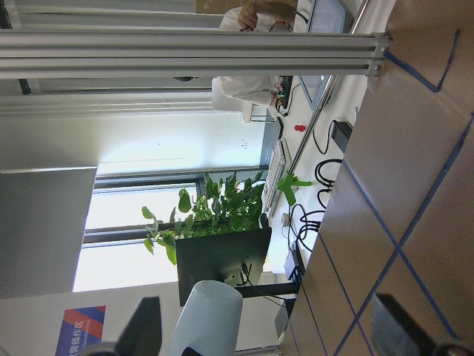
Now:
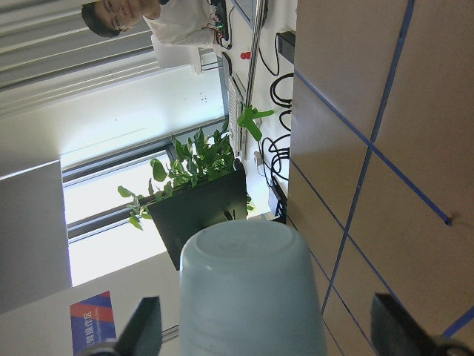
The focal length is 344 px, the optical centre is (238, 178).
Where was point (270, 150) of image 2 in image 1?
[302, 219]
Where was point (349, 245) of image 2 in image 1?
[357, 333]
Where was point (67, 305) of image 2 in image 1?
[62, 308]
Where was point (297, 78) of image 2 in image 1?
[343, 167]
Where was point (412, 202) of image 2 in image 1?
[426, 311]
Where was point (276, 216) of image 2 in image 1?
[289, 280]
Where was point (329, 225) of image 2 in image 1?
[341, 307]
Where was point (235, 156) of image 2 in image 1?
[263, 211]
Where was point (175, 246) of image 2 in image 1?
[187, 283]
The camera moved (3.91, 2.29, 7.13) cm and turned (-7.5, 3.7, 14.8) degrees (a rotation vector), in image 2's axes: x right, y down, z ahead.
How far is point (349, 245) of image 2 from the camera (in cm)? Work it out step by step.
Match in image 1: (357, 333)
Lens distortion: small
Without the rotation = (357, 333) rotated by (7.5, -3.7, -14.8) degrees = (356, 249)
Disparity in x = 356 - 349 = 7 px, too small to triangulate
Depth ≈ 70.5 cm
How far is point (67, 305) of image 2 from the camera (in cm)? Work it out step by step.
Match in image 1: (62, 308)
Lens distortion: small
Without the rotation = (62, 308) rotated by (7.5, -3.7, -14.8) degrees = (76, 304)
Disparity in x = 76 - 67 = 9 px, too small to triangulate
Depth ≈ 254.3 cm
